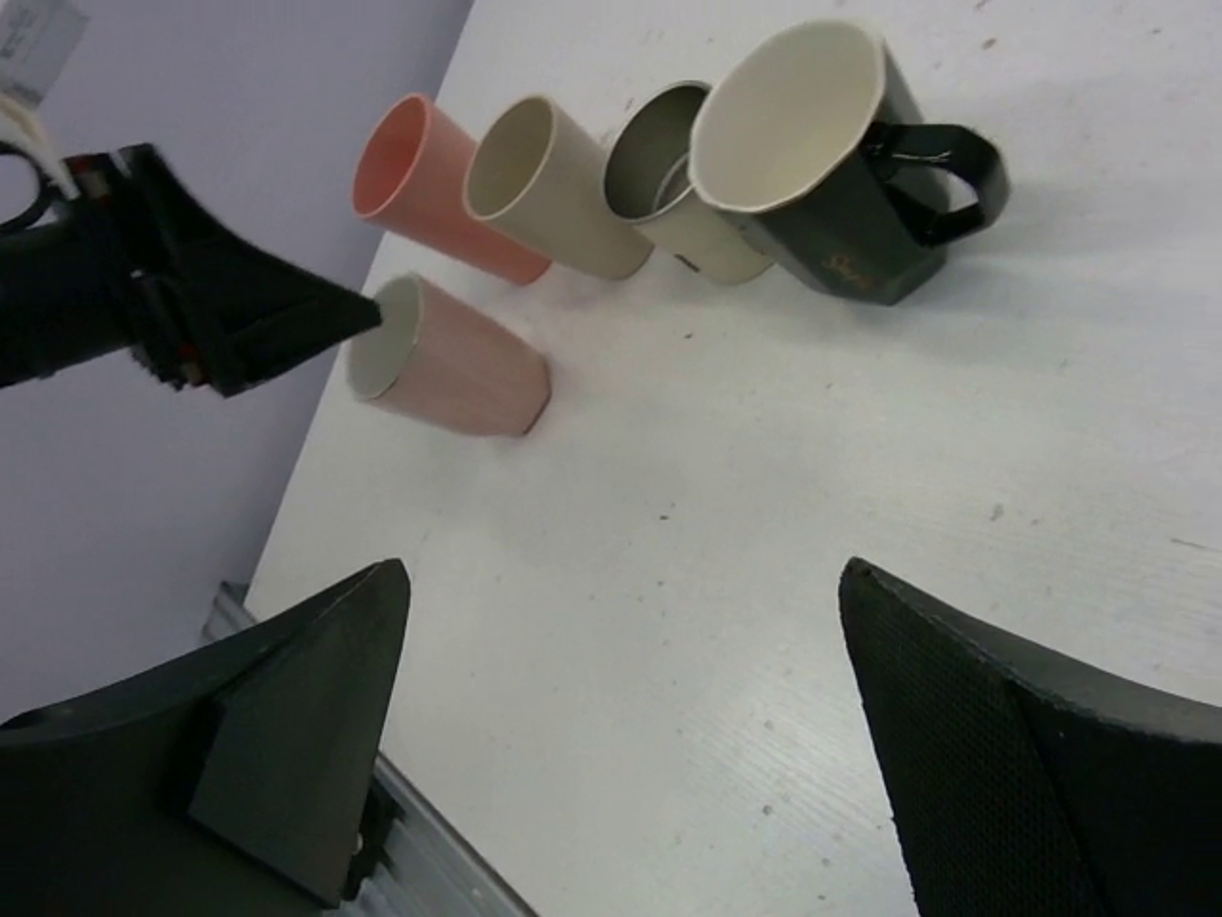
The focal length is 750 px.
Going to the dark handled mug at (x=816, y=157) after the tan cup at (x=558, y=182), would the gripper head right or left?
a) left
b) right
b) right
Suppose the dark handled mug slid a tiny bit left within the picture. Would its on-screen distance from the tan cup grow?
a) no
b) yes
a) no
